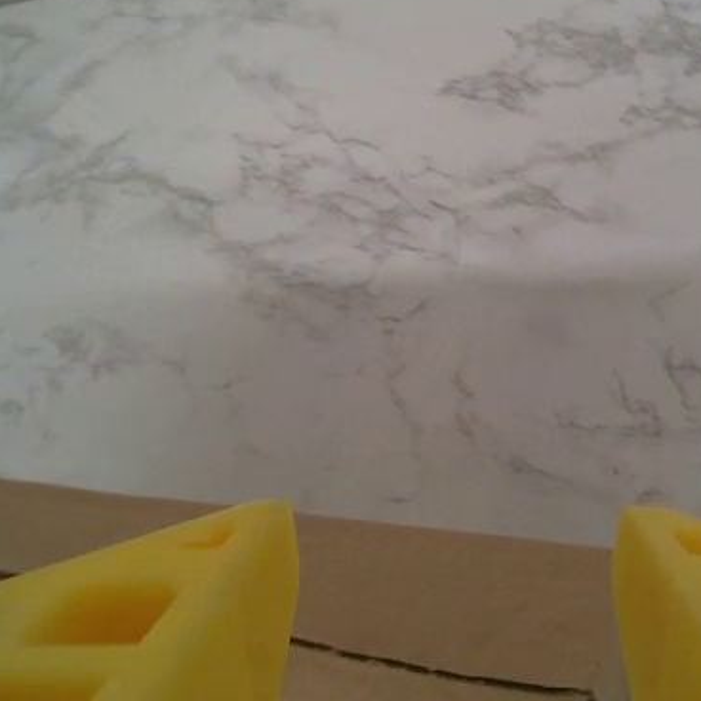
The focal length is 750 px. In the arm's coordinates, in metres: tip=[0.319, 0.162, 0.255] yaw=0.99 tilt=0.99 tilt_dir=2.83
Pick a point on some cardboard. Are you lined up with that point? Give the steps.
Cardboard: at (410, 612)
Where the gripper would land if lowered straight down: (582, 588)
Gap right in the image ≈ -0.033 m
Gap up in the image ≈ -0.004 m
Image right, in the arm's axes = (cos(yaw), sin(yaw)) = (cos(0.99), sin(0.99)) = (0.549, 0.836)
Image up, in the arm's axes = (-sin(yaw), cos(yaw)) = (-0.836, 0.549)
Move = gap right × image right + gap up × image up = -0.033 × (0.549, 0.836) + (-0.004) × (-0.836, 0.549) = (-0.015, -0.030) m
Target = tip + move = (0.319, 0.162) + (-0.015, -0.030) = (0.304, 0.132) m
Distance to move = √((-0.015)² + (-0.030)²) = 0.034 m
Lined up (within 0.02 m)? 0.034 ≥ 0.02, so no
